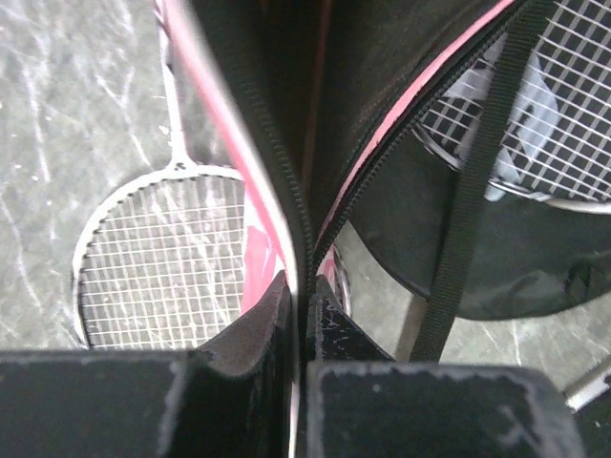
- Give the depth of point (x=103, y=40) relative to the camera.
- around 29.1 cm
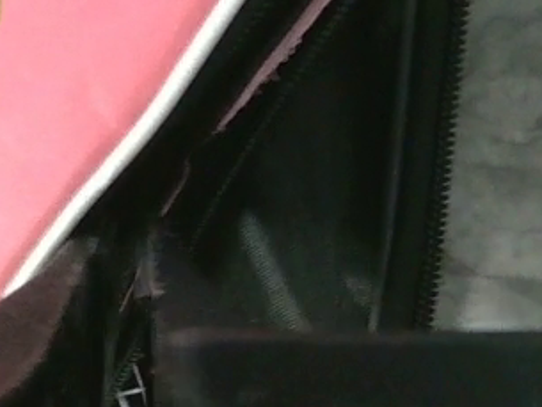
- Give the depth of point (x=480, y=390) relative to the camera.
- around 3.5 cm
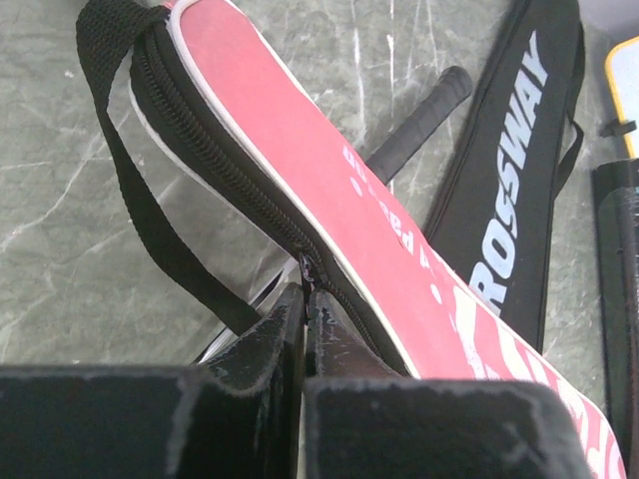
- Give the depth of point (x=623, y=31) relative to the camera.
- around 60.5 cm
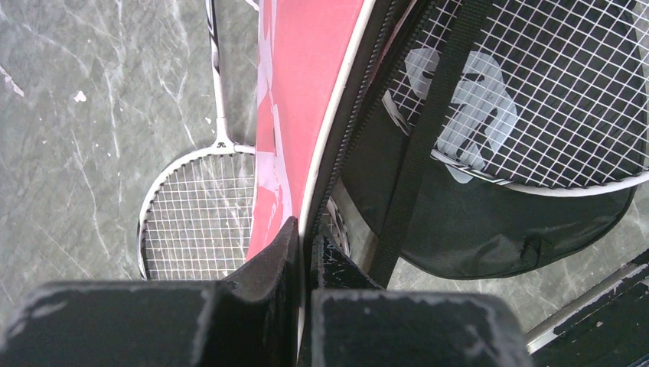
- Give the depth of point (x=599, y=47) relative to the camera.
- around 23.4 cm
